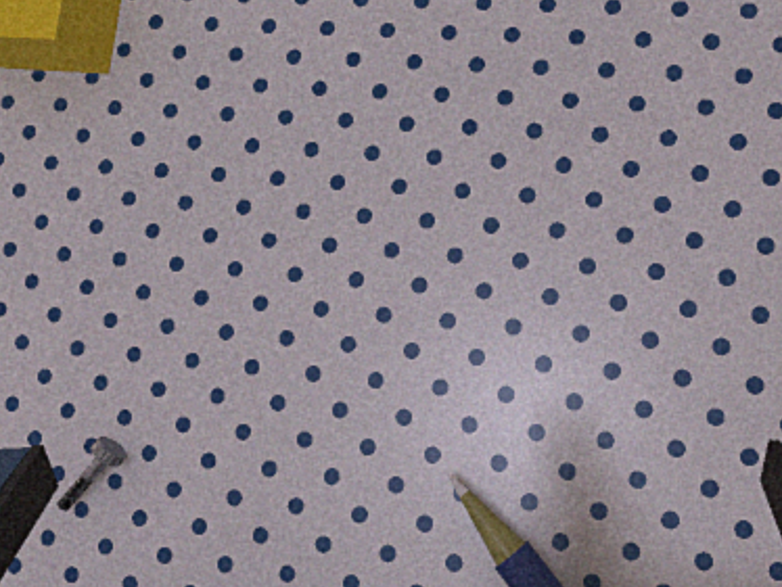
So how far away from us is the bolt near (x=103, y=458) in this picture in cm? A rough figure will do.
around 36 cm
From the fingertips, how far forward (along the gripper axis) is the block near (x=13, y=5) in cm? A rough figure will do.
around 31 cm
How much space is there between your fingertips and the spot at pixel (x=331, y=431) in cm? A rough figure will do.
around 27 cm
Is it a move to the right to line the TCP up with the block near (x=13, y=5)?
no
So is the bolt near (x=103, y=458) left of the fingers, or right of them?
left
